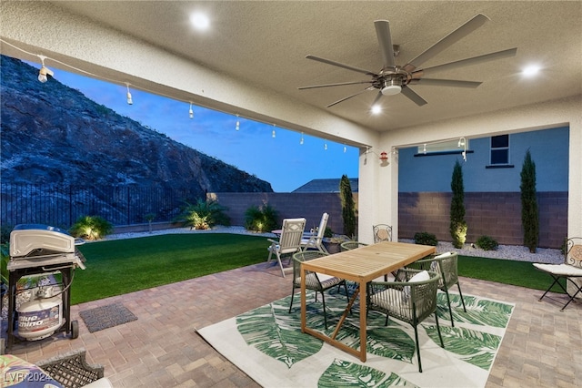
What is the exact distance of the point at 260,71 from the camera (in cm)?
352

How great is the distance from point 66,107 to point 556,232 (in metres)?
21.1

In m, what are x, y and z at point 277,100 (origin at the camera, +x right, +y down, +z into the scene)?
(-0.21, -1.48, 4.32)

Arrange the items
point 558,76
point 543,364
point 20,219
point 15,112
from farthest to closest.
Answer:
point 15,112 > point 20,219 > point 558,76 > point 543,364

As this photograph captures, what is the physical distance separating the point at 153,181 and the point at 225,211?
786 cm

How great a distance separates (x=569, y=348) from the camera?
8.41ft

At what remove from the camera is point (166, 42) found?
2.87 m

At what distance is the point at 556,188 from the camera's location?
24.7ft

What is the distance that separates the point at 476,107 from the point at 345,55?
3.24 meters

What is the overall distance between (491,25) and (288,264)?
4777 millimetres

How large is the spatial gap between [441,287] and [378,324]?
31.5 inches

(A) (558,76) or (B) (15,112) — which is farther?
(B) (15,112)

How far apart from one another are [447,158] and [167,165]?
16250 millimetres

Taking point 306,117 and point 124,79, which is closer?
point 124,79

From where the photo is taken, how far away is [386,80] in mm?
2699

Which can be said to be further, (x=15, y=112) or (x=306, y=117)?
(x=15, y=112)

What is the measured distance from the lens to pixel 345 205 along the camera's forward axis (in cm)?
831

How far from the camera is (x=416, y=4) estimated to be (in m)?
2.23

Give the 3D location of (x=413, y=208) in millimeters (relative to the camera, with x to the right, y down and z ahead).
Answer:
(3835, 442, 8547)

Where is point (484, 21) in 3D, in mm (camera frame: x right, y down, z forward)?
(1250, -1115, 1764)

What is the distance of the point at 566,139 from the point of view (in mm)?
7363

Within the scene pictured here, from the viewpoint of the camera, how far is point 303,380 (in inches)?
83.4

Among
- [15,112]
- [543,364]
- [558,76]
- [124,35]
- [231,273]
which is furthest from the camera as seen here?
[15,112]
